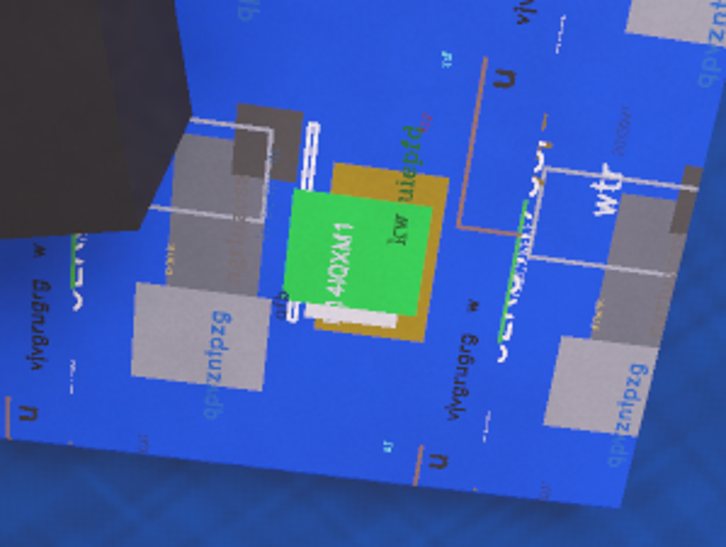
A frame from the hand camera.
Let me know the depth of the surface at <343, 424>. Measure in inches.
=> 8.7
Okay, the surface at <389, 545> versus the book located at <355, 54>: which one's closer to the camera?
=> book located at <355, 54>
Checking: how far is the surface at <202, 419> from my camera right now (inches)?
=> 8.7
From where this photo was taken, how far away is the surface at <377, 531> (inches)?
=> 9.6
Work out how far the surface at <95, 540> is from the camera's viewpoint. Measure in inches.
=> 9.7
